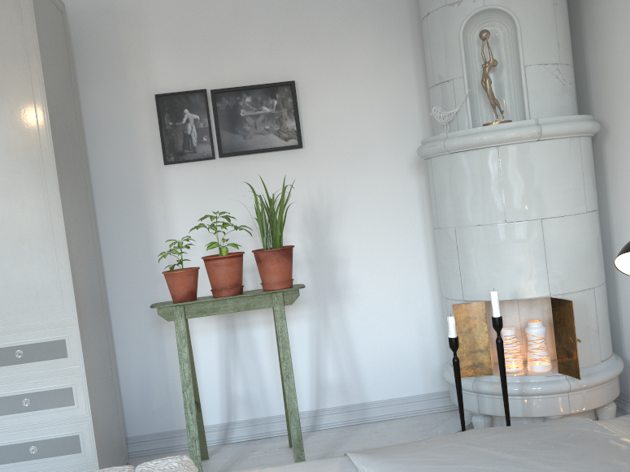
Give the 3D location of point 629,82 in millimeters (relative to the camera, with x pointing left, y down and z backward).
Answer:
(-1278, -624, -2981)

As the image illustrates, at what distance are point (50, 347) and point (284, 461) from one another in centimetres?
114

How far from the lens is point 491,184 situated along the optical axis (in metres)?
2.95

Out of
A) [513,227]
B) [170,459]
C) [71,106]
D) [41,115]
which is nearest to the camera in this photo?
[170,459]

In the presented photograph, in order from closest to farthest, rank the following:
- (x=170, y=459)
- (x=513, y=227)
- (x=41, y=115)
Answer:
1. (x=170, y=459)
2. (x=41, y=115)
3. (x=513, y=227)

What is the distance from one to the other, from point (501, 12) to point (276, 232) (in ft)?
4.24

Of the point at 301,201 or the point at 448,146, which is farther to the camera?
the point at 301,201

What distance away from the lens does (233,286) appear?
3053 mm

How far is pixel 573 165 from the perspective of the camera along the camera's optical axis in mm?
2959

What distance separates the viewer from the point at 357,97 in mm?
3613

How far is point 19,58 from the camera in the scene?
272cm

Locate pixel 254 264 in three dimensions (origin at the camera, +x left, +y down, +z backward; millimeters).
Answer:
(304, 142, -3578)

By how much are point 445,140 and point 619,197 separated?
32.3 inches

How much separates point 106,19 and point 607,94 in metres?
2.33

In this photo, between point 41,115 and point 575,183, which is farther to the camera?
point 575,183

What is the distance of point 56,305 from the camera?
2761 mm

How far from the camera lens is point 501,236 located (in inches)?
116

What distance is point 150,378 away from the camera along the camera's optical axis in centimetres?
354

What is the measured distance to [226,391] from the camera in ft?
11.7

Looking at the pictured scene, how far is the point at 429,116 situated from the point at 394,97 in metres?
0.20

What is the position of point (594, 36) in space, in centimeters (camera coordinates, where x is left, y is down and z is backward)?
(-122, -87, -321)

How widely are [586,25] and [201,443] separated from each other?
2573 millimetres
